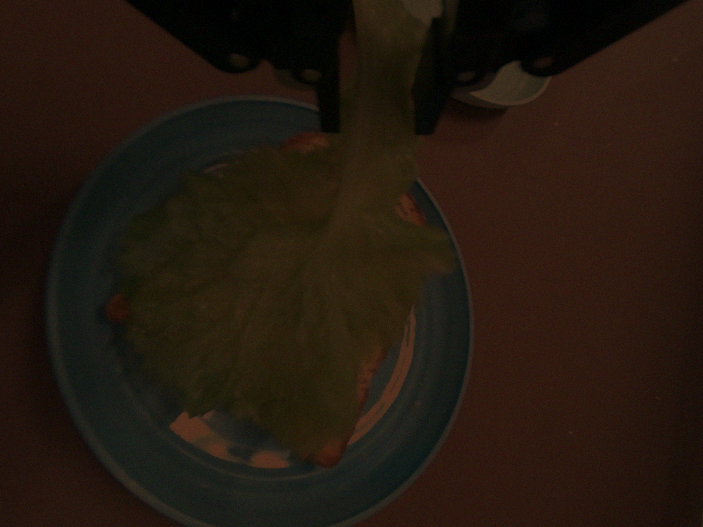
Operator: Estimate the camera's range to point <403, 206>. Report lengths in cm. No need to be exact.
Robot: Roughly 24 cm
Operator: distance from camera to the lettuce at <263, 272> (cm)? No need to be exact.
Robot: Roughly 16 cm
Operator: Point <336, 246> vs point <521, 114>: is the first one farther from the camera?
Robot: No
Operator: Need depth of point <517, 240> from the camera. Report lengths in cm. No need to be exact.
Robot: Roughly 32 cm
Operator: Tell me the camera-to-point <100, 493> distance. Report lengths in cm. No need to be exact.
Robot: Roughly 16 cm
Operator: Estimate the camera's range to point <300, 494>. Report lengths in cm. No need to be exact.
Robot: Roughly 19 cm
